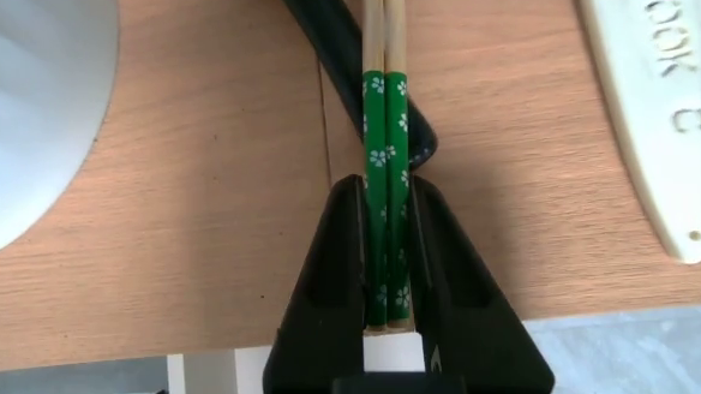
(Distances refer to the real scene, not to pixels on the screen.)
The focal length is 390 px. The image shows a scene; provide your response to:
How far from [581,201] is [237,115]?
0.125 m

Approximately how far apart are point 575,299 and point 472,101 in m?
0.075

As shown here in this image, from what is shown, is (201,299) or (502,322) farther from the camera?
(201,299)

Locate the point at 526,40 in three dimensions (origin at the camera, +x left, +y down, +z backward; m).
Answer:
(-0.060, -0.053, -0.132)

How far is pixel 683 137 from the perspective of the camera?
0.392ft

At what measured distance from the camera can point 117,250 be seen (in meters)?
0.148

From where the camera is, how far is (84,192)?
151 millimetres

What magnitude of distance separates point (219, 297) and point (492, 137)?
113 millimetres

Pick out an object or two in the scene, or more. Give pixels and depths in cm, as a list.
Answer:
- white handle [651, 114]: 12.1 cm
- black-handled utensil [345, 57]: 12.9 cm

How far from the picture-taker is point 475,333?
7.6cm

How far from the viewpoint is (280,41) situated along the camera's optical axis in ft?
0.475

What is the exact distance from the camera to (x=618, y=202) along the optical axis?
12.8cm

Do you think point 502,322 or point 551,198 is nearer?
point 502,322

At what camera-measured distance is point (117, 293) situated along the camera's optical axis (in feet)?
0.484

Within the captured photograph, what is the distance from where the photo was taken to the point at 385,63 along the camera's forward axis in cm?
12.1

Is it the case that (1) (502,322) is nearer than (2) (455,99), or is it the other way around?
(1) (502,322)

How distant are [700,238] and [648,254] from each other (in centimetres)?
1.4

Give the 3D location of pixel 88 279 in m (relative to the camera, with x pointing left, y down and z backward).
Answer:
(0.100, 0.031, -0.149)
